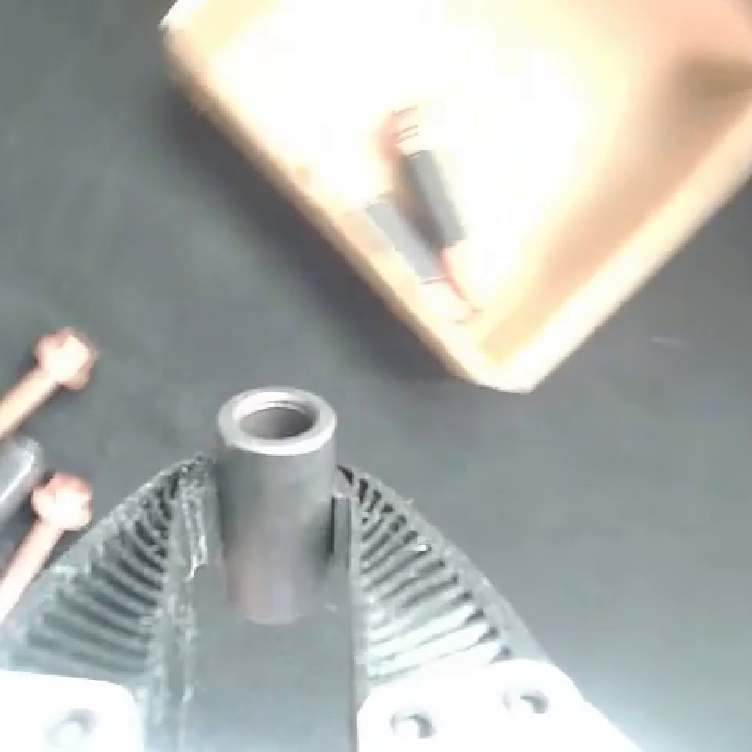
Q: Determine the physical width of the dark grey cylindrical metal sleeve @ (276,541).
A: About 0.7 inches
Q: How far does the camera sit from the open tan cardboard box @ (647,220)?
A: About 9.5 inches
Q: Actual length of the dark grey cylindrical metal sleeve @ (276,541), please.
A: About 1.7 inches
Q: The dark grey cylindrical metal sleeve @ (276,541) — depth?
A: About 4.7 inches
